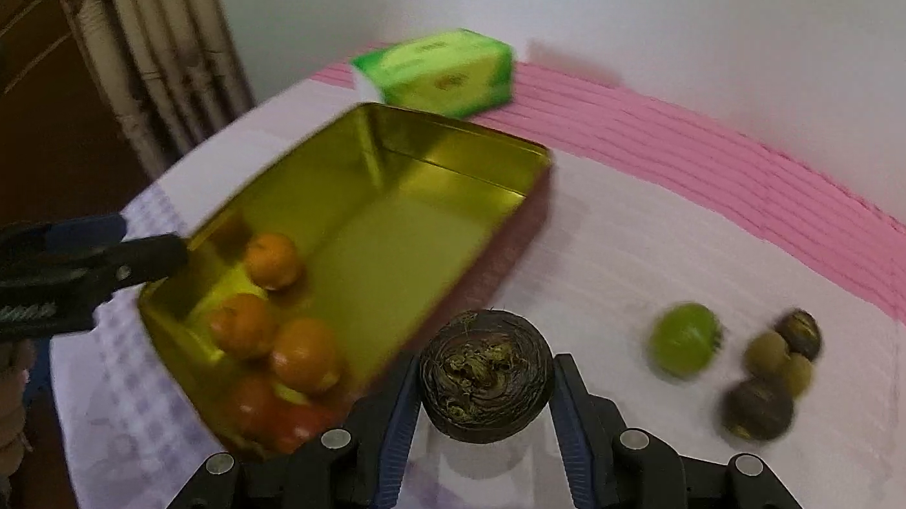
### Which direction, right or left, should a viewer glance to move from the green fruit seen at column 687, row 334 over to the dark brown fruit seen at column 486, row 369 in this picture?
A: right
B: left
B

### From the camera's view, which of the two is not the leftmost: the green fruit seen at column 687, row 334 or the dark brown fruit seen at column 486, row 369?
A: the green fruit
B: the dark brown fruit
A

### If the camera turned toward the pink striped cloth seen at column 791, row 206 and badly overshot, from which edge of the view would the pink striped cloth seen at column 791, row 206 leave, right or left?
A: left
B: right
A

